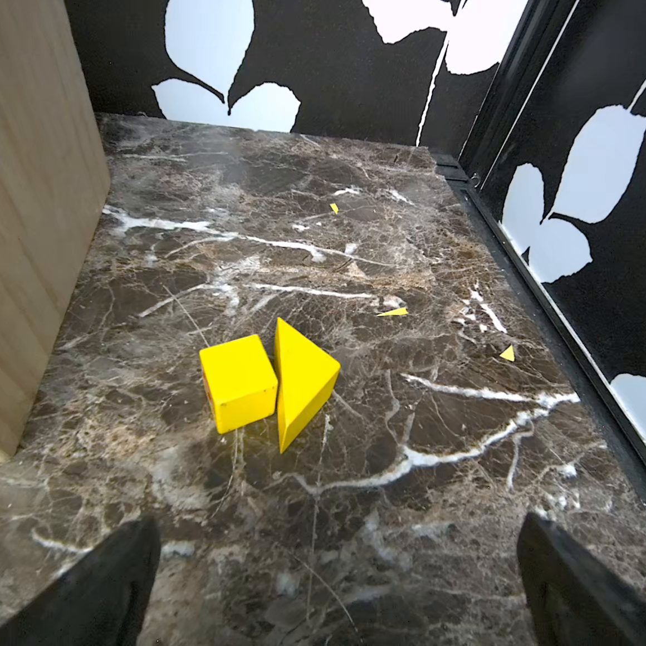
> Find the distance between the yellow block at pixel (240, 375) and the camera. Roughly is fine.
17 centimetres
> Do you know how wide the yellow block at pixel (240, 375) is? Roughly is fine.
3 centimetres
